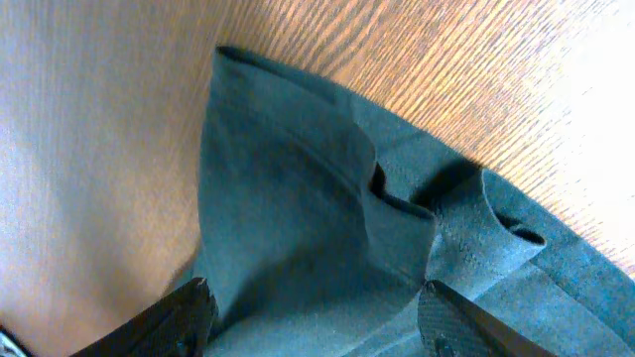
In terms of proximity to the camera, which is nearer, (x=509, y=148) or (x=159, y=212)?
(x=509, y=148)

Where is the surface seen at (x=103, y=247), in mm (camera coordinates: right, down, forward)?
(-199, 66, 301)

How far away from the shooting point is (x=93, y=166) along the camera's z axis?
10.01 inches

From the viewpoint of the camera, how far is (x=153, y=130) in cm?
21.1

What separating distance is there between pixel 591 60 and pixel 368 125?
0.083 m

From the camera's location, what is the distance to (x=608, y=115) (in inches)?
4.57

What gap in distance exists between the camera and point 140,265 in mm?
287

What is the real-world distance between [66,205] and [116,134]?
0.126 meters

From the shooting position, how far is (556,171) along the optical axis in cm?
13.0

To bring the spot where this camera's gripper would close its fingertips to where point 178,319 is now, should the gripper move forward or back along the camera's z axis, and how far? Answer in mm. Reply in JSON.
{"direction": "back", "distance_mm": 22}

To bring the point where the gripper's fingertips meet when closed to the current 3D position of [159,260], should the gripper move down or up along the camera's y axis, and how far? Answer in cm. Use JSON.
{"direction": "down", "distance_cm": 3.5}

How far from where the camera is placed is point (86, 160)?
10.03 inches

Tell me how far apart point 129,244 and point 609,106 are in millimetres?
326

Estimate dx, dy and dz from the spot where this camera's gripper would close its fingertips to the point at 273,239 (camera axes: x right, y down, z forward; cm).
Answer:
(-2.5, 0.3, 10.2)

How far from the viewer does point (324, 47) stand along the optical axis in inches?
5.76

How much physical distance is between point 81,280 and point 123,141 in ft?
0.719

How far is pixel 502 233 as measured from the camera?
123 mm

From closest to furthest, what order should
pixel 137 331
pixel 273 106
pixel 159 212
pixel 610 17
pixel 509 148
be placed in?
1. pixel 137 331
2. pixel 610 17
3. pixel 509 148
4. pixel 273 106
5. pixel 159 212

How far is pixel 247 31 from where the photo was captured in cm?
15.8

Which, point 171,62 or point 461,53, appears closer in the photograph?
point 461,53

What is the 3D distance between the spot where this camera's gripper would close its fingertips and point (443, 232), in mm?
72

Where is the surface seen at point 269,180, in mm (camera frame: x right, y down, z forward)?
(-26, 2, 183)

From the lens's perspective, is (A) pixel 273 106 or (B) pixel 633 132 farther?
(A) pixel 273 106

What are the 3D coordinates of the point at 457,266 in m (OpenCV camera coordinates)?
(0.064, 0.039, 0.142)

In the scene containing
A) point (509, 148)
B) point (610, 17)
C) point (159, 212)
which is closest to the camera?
point (610, 17)

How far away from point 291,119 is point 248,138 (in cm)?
3.1

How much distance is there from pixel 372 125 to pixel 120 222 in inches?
9.28
